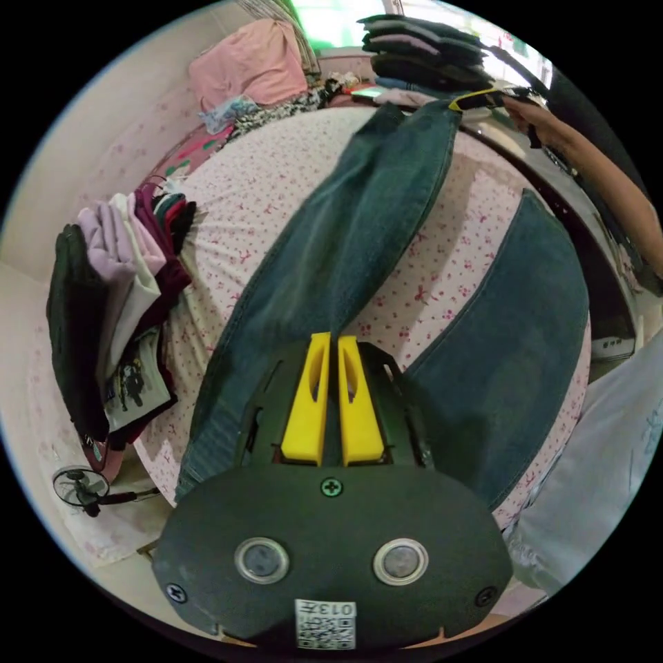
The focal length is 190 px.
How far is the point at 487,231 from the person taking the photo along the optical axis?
0.797 feet

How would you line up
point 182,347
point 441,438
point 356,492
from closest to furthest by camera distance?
point 356,492, point 441,438, point 182,347

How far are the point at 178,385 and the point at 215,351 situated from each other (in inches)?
5.44

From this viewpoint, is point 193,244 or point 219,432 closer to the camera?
point 219,432

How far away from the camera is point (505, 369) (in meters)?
0.211

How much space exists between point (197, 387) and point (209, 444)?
10.7 centimetres

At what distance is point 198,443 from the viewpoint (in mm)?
275

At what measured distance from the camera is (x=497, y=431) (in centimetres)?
19.9

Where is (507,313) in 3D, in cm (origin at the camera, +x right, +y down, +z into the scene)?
(25.4, -3.3, 21.8)

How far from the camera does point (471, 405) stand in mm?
215

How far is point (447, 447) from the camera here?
0.697 ft

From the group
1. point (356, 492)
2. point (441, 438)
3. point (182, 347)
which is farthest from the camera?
point (182, 347)

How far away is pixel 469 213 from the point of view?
0.255m

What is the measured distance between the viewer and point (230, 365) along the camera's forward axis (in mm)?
290

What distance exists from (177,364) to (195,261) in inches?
8.99

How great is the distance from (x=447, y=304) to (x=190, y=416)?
0.486 m

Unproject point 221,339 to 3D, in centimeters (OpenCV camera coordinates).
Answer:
(-19.2, 0.5, 29.5)

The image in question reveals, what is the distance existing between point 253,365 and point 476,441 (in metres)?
0.343

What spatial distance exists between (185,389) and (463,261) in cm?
54.2

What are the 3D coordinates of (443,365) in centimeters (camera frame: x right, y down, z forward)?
(14.2, 3.8, 23.0)

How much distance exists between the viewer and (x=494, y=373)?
0.702 ft

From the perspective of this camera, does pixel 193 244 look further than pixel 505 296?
Yes

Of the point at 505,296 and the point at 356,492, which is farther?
the point at 505,296
